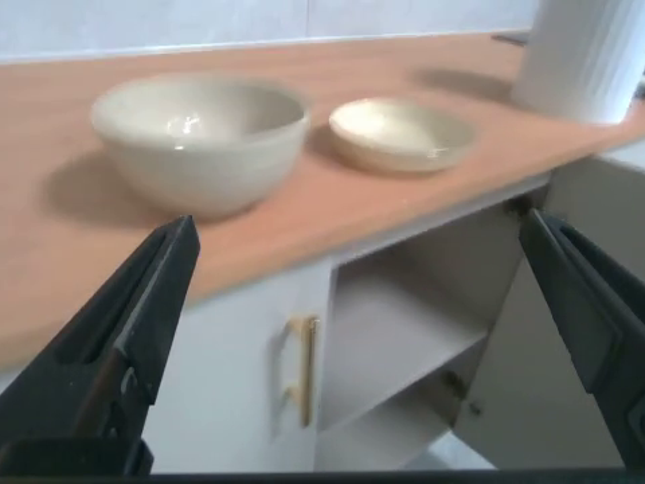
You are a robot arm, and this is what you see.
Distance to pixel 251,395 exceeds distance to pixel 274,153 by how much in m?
0.101 metres
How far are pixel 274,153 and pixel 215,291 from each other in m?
0.090 metres
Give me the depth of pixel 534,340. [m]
0.669 metres
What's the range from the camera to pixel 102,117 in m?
0.282 metres
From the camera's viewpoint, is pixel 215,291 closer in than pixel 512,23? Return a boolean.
true
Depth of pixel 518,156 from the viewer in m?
0.450 metres
